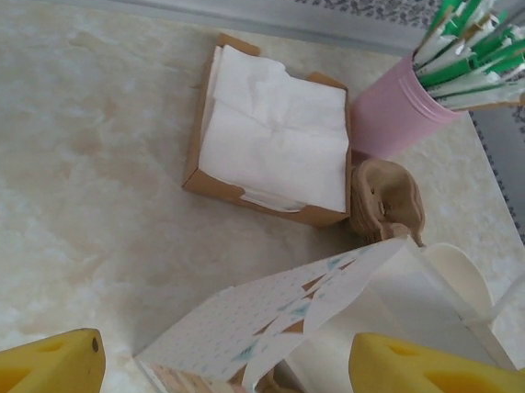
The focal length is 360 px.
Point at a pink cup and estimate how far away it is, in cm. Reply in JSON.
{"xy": [394, 112], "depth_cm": 46.5}
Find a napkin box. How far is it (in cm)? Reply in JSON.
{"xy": [199, 182], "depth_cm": 41.4}
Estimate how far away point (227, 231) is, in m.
0.446
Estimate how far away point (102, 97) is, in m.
0.438
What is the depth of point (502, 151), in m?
0.748
